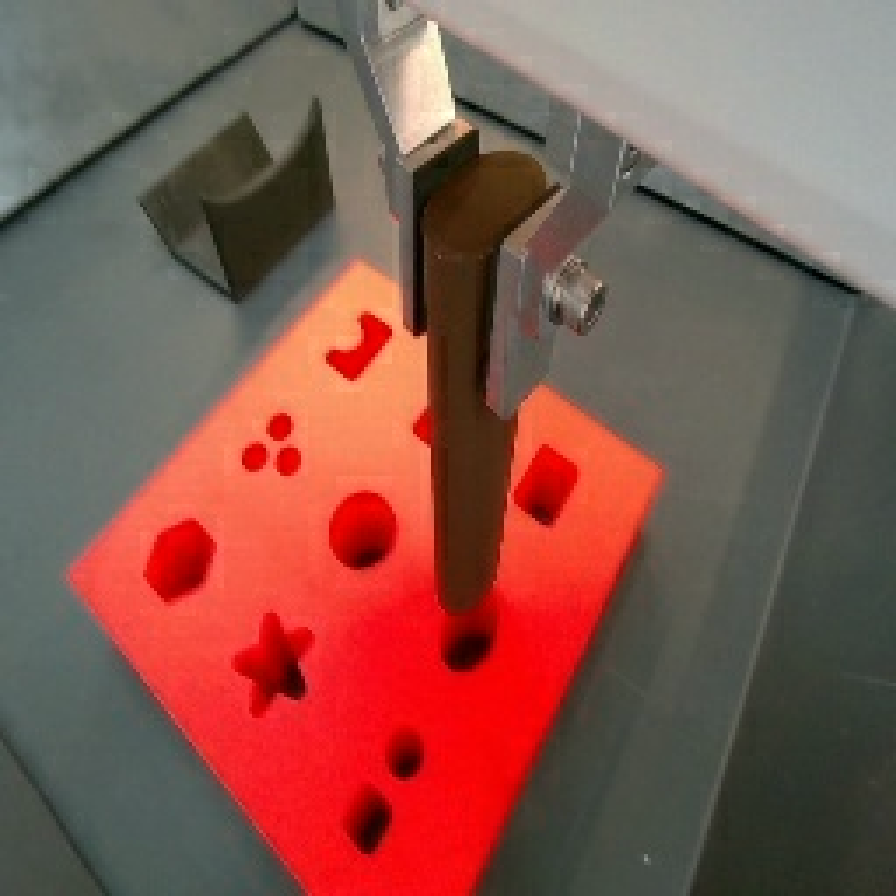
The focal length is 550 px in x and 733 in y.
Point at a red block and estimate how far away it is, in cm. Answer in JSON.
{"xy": [379, 740], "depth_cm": 24.5}
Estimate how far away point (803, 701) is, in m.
0.258
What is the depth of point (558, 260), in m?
0.109
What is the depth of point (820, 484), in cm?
34.0
